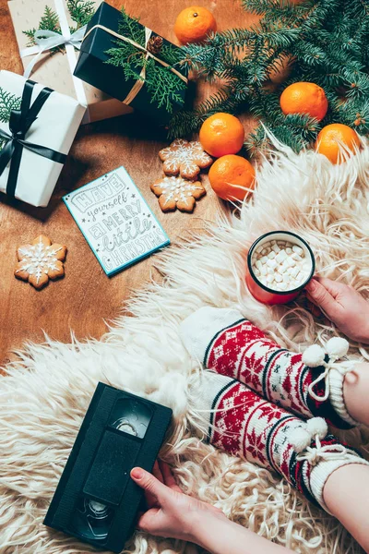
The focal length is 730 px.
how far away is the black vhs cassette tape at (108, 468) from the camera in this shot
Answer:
87.6 cm
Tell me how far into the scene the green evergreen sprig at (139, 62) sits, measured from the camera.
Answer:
94.3 cm
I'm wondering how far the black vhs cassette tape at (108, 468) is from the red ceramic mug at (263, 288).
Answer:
28.7 cm
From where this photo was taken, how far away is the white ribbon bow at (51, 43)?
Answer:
99.6 cm
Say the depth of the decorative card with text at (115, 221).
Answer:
99.8 cm
